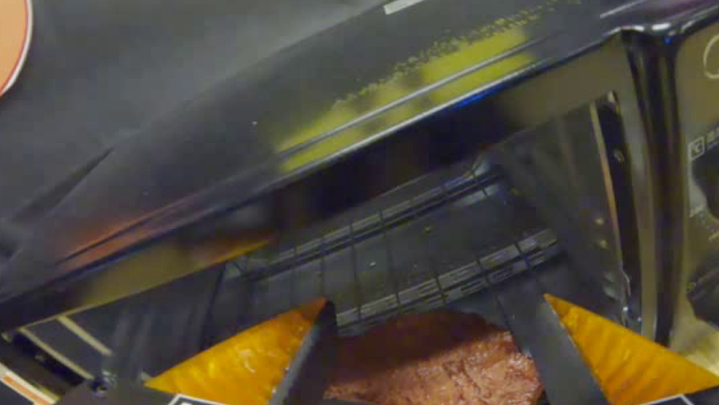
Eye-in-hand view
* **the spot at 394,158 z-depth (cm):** 8.3
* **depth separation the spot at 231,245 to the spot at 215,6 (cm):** 31.3
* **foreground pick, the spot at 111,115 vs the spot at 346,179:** spot at 346,179
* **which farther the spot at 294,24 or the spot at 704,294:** spot at 294,24
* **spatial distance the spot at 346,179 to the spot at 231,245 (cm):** 3.2
